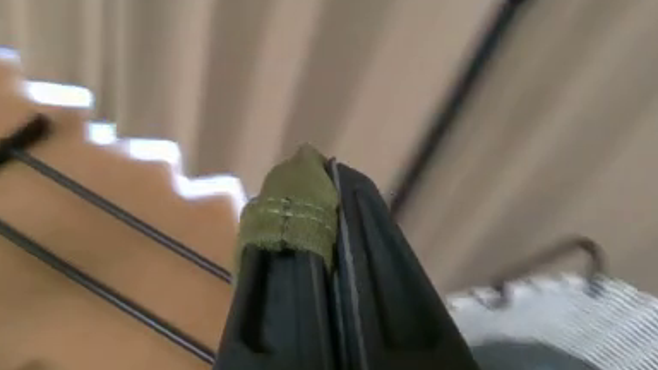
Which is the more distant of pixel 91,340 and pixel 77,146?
Pixel 77,146
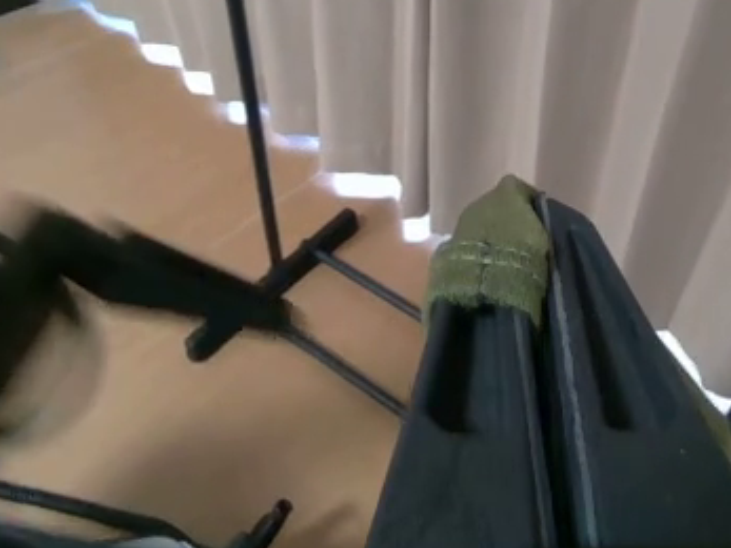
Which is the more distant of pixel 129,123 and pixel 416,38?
Pixel 129,123
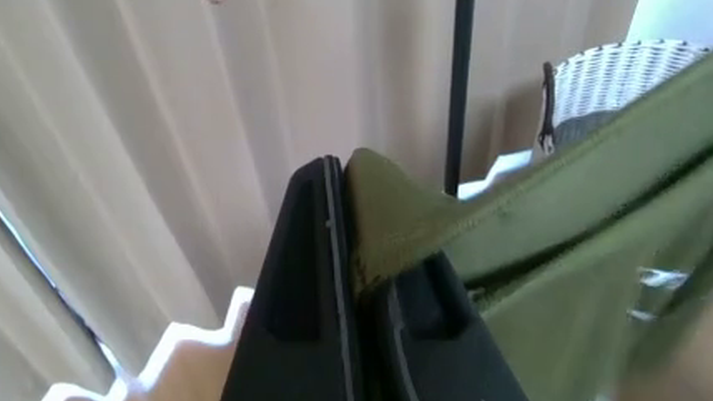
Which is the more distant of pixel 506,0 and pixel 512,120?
Pixel 512,120
